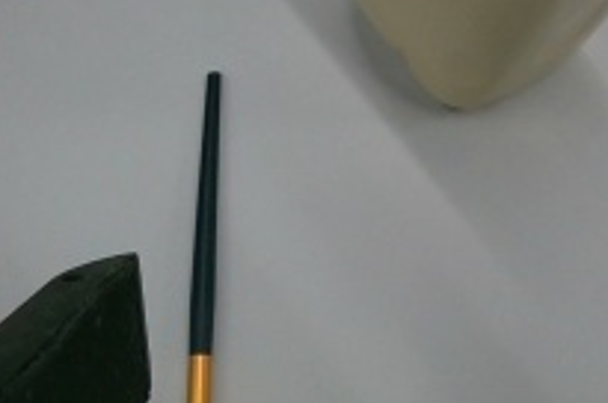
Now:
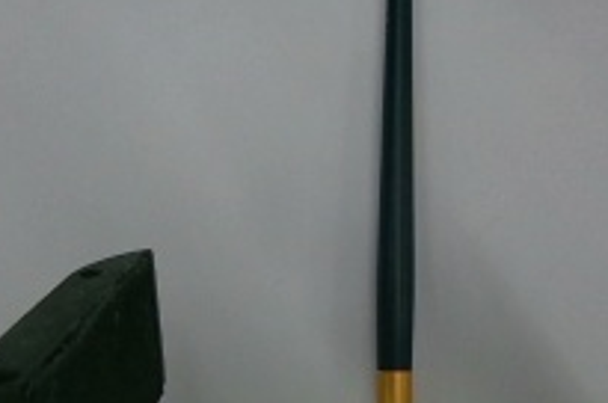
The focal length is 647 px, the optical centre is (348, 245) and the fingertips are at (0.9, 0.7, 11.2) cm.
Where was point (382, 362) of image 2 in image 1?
[191, 350]
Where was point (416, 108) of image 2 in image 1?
[221, 189]
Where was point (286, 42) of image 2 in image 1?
[136, 150]
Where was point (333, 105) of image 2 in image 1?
[166, 188]
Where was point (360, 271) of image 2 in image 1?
[180, 291]
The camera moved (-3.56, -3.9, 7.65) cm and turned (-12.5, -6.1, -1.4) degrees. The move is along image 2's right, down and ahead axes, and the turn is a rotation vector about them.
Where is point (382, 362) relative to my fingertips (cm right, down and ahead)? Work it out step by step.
In image 1: (191, 350)
Lens distortion: small
With the camera's turn undone = (191, 350) rotated by (12.5, 6.1, 1.4) degrees = (263, 204)
Parallax in y = 204 - 362 = -158 px
Pixels from centre = 204 - 245 = -41 px
Depth = (focal length * move down - pixels from centre * move ahead) / parallax = (647 * (-3.9) - (-41) * 7.65) / (-158) = (-2523.3 - (-313.65)) / (-158) = -2209.65 / (-158) = 14.0 cm
Right of the camera = (x - centre x) * depth / focal length = (382 - 348) * 14.0 / 647 = 0.7 cm
Down from the camera = (y - centre y) * depth / focal length = (362 - 245) * 14.0 / 647 = 2.5 cm
Offset = (right, down, depth) - fingertips = (0.7, 2.5, 14.0) - (0.9, 0.7, 11.2) = (-0.2, 1.8, 2.8) cm
Would the fingertips close on that exact spot? no
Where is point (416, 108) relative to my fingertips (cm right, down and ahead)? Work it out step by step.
In image 1: (221, 189)
Lens distortion: small
With the camera's turn undone = (221, 189) rotated by (12.5, 6.1, 1.4) degrees = (291, 41)
Parallax in x = 291 - 416 = -125 px
Pixels from centre = 291 - 348 = -57 px
Depth = (focal length * move right - pixels from centre * move ahead) / parallax = (647 * (-3.56) - (-57) * 7.65) / (-125) = (-2303.32 - (-436.05)) / (-125) = -1867.27 / (-125) = 14.9 cm
Right of the camera = (x - centre x) * depth / focal length = (416 - 348) * 14.9 / 647 = 1.6 cm
Down from the camera = (y - centre y) * depth / focal length = (108 - 245) * 14.9 / 647 = -3.2 cm
Offset = (right, down, depth) - fingertips = (1.6, -3.2, 14.9) - (0.9, 0.7, 11.2) = (0.7, -3.9, 3.7) cm
Would the fingertips close on that exact spot? no
